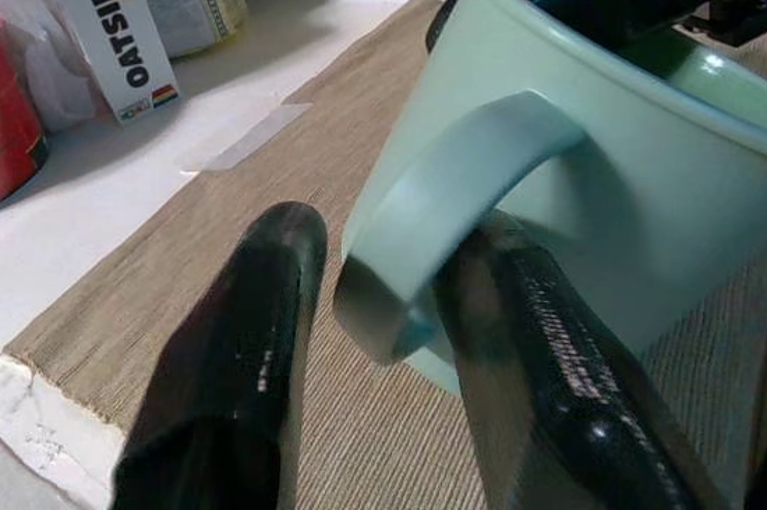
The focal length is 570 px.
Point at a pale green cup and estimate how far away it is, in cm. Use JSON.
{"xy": [633, 169], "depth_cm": 9.6}
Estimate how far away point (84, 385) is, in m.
0.195
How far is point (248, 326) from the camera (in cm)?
6.6
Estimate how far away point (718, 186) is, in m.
0.093
